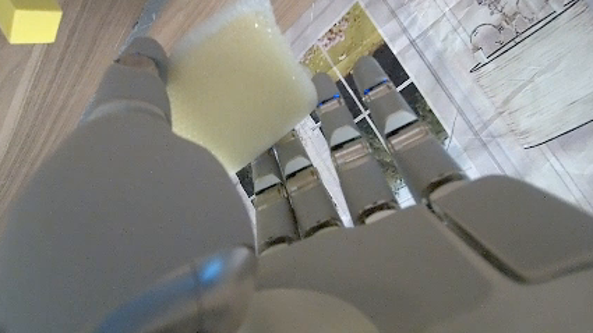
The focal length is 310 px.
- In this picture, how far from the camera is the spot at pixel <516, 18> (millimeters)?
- ~367 millimeters
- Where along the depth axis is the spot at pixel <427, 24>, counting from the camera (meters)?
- ~0.404 meters
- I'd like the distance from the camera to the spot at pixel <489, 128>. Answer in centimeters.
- ~40.2 centimeters
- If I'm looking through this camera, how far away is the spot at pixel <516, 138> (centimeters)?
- ~39.3 centimeters
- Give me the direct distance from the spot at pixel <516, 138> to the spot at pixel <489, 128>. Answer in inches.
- ~1.2 inches
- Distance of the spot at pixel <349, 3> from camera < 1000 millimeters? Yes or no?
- Yes
